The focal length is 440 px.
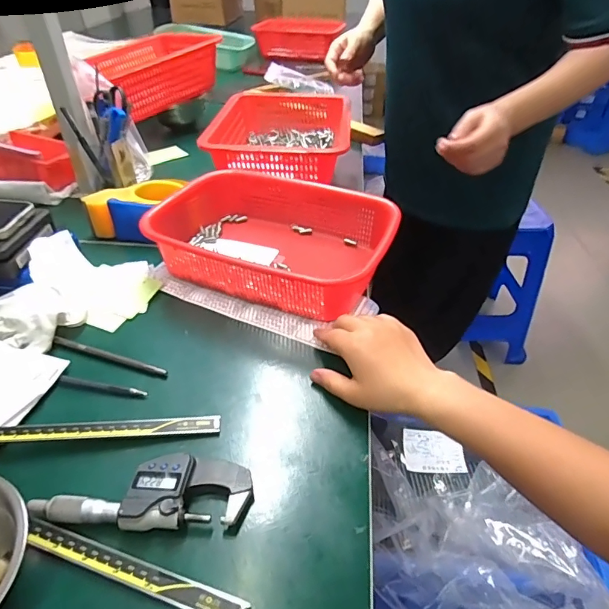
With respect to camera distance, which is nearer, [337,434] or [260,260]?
[337,434]

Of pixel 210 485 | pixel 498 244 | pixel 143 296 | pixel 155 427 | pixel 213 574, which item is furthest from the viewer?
pixel 498 244

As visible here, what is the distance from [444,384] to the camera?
0.365 m

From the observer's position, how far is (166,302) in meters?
0.524

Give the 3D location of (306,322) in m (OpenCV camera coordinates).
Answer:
(0.002, 0.021, 0.497)

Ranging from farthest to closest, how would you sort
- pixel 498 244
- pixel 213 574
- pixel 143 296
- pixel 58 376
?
pixel 498 244 → pixel 143 296 → pixel 58 376 → pixel 213 574

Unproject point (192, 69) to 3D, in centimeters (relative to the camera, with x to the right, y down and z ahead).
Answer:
(-22.0, -46.3, 87.0)

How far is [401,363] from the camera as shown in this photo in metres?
0.380

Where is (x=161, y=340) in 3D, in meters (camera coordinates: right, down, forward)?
(-0.155, 0.039, 0.479)

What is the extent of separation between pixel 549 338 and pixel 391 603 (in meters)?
1.408

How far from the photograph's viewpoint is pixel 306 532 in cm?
33.4

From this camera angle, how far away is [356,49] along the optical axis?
0.719 m

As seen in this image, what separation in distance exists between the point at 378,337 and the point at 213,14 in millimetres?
1909

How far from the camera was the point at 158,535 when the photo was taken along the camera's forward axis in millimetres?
328

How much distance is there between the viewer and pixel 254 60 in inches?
58.61

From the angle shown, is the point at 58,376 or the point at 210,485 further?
the point at 58,376

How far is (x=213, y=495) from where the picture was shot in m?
0.342

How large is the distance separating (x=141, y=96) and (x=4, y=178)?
0.290 meters

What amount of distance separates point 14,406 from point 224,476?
0.211 metres

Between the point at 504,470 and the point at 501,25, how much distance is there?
0.603 m

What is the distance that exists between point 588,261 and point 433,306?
3.615 feet

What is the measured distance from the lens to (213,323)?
0.496 m

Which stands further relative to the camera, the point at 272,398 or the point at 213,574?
the point at 272,398
